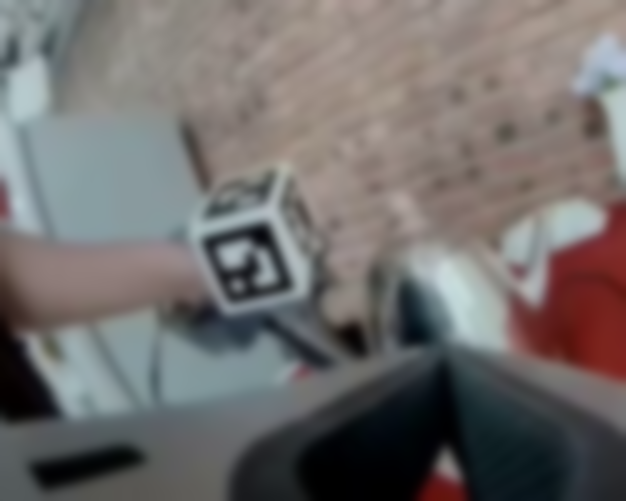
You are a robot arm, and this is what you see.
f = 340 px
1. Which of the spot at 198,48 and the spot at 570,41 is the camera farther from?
The spot at 198,48 is further away.
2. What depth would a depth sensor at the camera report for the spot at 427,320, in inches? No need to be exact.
10 in from the camera.
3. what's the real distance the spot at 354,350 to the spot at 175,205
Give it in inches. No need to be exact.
I'd say 39 in.
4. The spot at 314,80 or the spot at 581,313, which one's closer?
The spot at 581,313 is in front.
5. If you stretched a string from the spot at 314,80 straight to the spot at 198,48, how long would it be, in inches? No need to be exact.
The distance is about 21 in.
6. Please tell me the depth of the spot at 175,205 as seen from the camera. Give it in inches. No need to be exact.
Close to 45 in.
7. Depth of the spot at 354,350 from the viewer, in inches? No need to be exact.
Roughly 12 in from the viewpoint.
